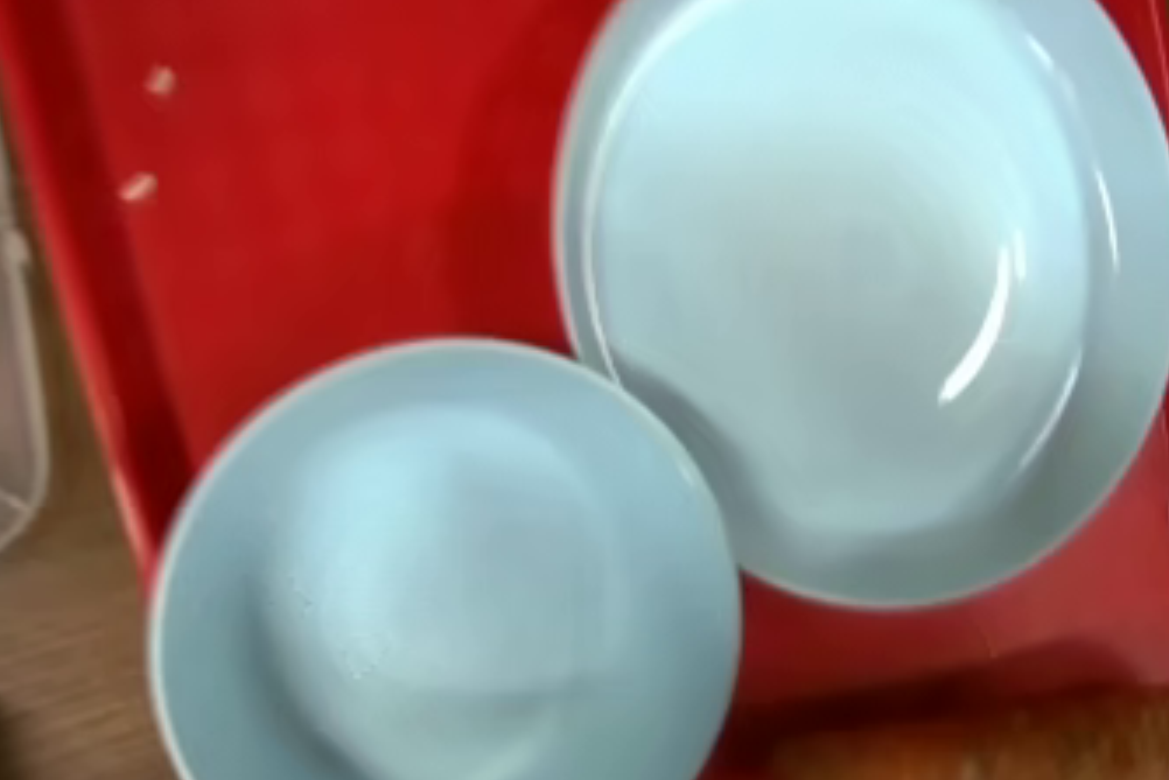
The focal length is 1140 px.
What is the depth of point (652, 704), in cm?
26.3
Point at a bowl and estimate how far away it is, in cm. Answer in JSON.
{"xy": [446, 610], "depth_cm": 27.3}
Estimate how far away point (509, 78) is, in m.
0.28
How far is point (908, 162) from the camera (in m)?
0.31
